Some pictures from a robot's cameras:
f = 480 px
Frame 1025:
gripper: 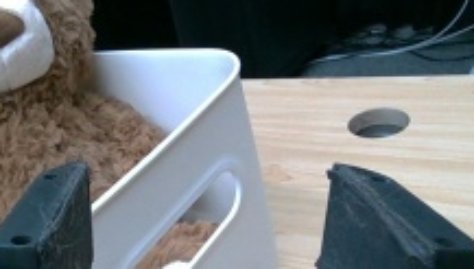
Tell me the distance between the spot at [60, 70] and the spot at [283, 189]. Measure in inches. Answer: 7.8 inches
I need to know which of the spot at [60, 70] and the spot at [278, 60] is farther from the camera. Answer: The spot at [278, 60]
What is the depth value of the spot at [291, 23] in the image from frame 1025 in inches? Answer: 73.2 inches
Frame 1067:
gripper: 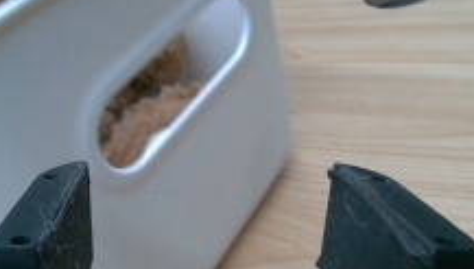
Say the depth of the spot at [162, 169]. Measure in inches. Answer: 6.2 inches
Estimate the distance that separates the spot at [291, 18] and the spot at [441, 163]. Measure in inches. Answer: 7.8 inches
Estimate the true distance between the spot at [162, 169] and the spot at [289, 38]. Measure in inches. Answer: 9.4 inches
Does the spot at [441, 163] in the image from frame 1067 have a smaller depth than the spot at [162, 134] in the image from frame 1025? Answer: Yes
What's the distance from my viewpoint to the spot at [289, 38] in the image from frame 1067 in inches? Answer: 14.7 inches
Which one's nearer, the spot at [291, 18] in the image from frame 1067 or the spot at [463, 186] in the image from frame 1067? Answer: The spot at [463, 186] in the image from frame 1067
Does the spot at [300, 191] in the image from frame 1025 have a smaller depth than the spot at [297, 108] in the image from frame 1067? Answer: No
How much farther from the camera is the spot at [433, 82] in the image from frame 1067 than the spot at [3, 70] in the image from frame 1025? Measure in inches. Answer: 1.8 inches
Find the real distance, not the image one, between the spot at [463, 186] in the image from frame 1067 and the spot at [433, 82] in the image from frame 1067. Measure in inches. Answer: 3.3 inches
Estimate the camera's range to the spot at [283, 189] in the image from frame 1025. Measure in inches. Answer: 15.2 inches
